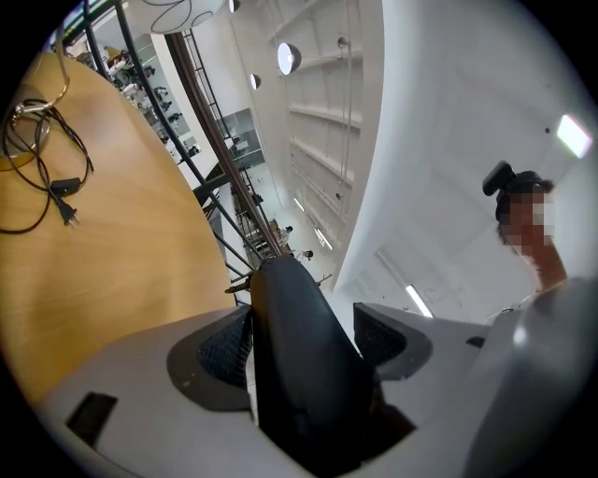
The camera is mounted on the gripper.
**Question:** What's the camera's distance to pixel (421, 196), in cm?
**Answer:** 201.0

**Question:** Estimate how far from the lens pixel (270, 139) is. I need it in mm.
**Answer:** 5010

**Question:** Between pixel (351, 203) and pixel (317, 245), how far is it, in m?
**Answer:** 4.472

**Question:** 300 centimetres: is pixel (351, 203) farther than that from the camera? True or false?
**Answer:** False

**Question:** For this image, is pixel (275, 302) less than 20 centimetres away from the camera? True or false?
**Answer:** True

